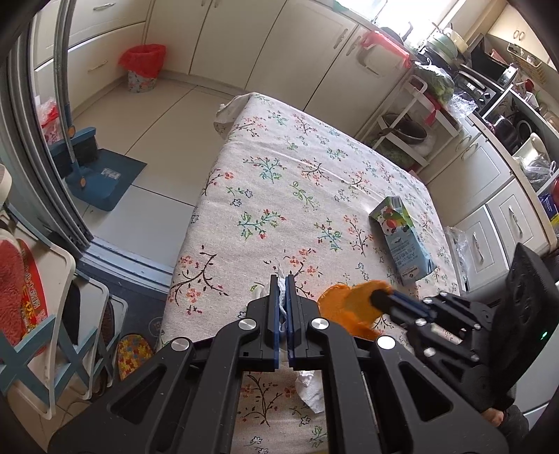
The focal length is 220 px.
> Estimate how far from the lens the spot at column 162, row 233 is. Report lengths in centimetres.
About 57.8 cm
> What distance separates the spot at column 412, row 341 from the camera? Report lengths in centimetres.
About 11.7 cm
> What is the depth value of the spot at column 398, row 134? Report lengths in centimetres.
About 89.6 cm
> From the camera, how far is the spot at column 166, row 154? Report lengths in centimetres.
About 72.1 cm
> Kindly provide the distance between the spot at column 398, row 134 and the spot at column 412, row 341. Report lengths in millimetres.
About 1086 mm
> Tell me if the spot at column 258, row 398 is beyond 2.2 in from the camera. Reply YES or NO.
YES
